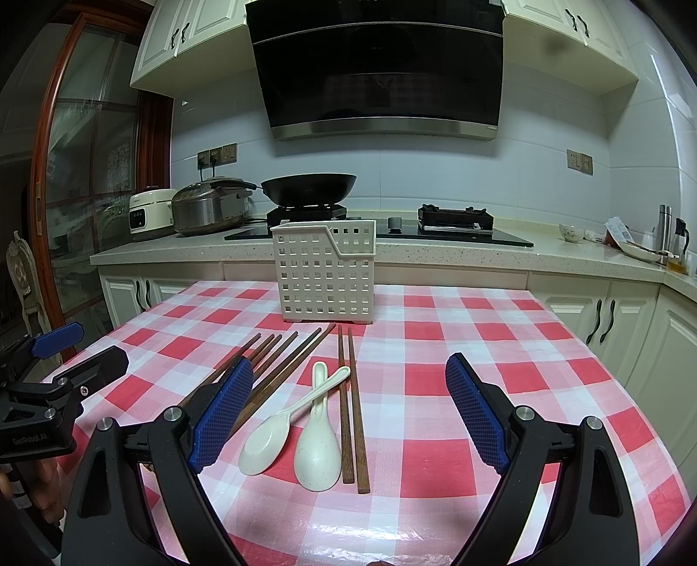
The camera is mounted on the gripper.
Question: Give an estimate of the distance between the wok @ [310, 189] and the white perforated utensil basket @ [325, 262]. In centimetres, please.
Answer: 42.8 centimetres

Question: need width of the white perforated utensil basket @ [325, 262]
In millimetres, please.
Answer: 143 millimetres

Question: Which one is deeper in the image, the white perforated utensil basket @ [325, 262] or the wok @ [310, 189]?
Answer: the wok

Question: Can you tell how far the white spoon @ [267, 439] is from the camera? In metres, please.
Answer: 0.175 metres

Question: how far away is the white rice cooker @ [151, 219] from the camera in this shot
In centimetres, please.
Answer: 91.7 centimetres

